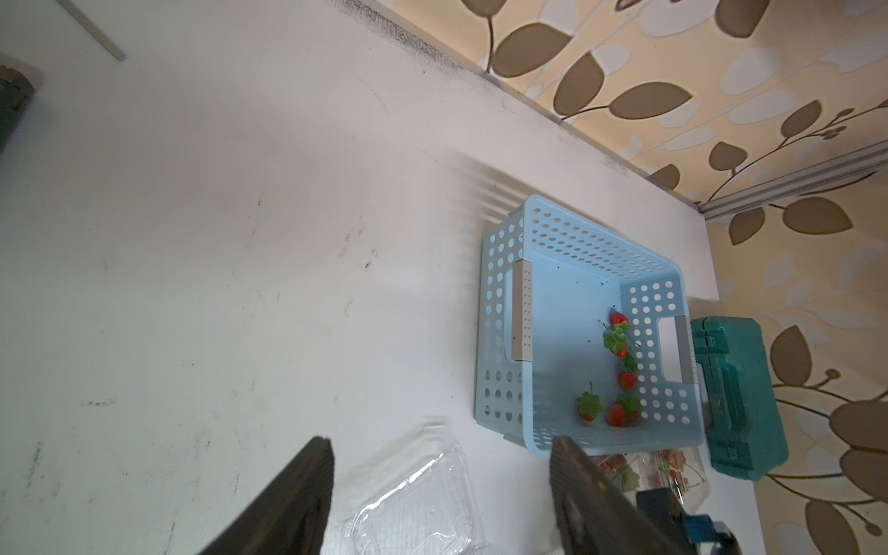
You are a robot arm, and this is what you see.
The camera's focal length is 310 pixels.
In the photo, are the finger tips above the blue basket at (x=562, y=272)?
No.
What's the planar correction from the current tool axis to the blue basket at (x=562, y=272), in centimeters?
16.1 centimeters right / 9.7 centimeters down.
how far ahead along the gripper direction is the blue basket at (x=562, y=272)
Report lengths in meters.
Around 0.312 meters.
